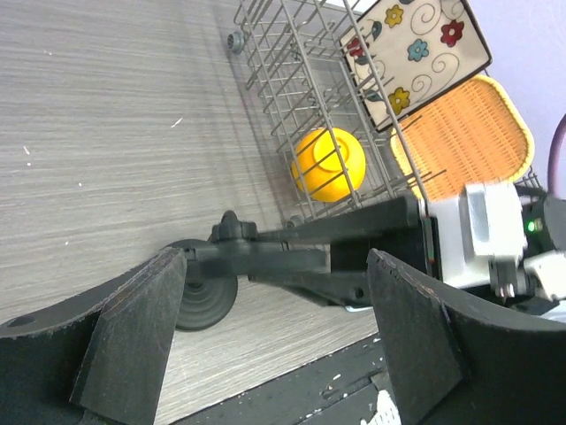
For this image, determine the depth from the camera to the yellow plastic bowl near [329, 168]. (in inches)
About 18.3 inches.

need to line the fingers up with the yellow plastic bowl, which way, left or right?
Right.

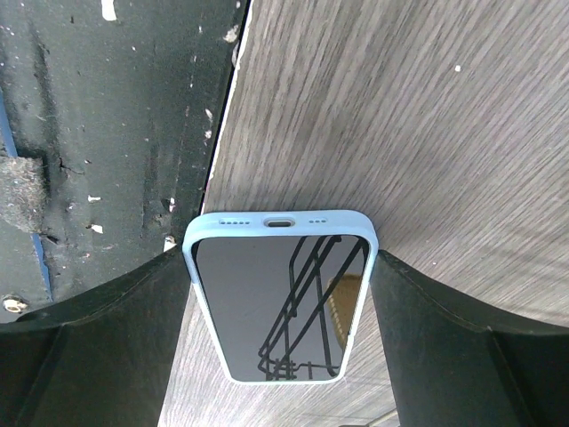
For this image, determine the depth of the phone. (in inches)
About 5.6 inches.

